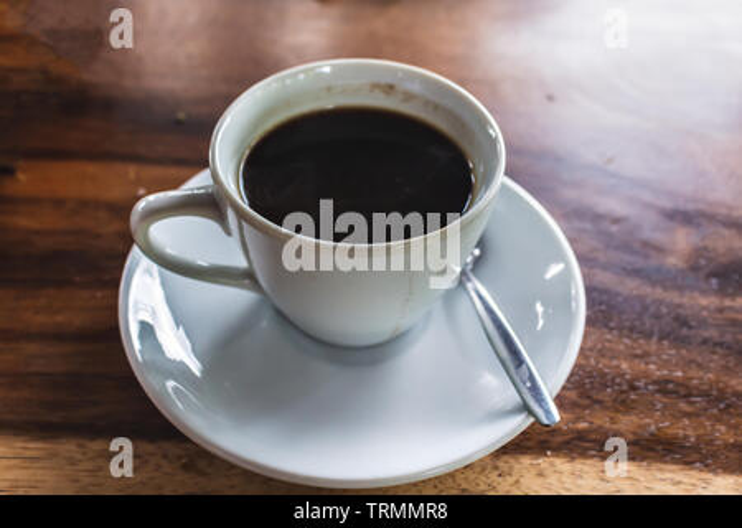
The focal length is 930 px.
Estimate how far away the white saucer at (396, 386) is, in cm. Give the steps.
Endpoints: (126, 360), (587, 307)
Physical span ~ 13.1 cm
Apparent span = sqrt((587 - 126)**2 + (360 - 307)**2) = 464 px
Depth = focal length * physical span / apparent span = 930 * 13.1 / 464 = 26.3 cm
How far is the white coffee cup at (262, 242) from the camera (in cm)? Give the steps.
Endpoints: (214, 127), (475, 245)
Physical span ~ 8.2 cm
Apparent span = sqrt((475 - 214)**2 + (245 - 127)**2) = 286 px
Depth = focal length * physical span / apparent span = 930 * 8.2 / 286 = 26.7 cm
